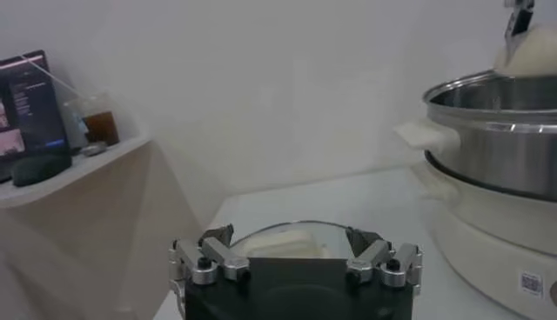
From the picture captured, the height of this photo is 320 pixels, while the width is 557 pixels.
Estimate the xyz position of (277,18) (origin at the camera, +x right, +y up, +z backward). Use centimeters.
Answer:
(-0.6, 30.6, -61.2)

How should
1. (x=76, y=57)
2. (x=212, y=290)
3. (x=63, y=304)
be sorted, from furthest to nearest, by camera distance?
(x=63, y=304)
(x=76, y=57)
(x=212, y=290)

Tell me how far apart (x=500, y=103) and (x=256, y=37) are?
1.550 feet

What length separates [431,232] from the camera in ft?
1.463

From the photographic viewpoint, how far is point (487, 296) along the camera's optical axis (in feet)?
1.058

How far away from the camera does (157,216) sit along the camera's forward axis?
82.8 cm

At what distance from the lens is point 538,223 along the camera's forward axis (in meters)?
0.239

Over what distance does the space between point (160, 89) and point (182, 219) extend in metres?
0.365

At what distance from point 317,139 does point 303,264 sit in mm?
547

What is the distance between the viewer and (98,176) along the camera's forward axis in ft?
2.649

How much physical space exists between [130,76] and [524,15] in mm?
745

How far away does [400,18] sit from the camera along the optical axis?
580 mm

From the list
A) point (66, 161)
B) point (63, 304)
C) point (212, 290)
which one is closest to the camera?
point (212, 290)

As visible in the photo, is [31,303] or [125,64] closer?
[125,64]

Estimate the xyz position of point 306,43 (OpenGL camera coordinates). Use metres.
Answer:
(0.058, 0.257, -0.621)

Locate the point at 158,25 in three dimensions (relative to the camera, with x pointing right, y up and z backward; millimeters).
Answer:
(-277, 311, -651)

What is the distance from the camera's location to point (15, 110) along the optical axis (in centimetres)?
73.0

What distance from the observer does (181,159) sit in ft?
2.485

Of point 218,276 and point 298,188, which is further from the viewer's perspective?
point 298,188

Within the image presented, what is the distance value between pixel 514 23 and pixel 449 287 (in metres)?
0.314

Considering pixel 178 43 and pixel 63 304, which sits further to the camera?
pixel 63 304

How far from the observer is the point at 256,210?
2.119 ft

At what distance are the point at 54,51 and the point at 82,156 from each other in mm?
297
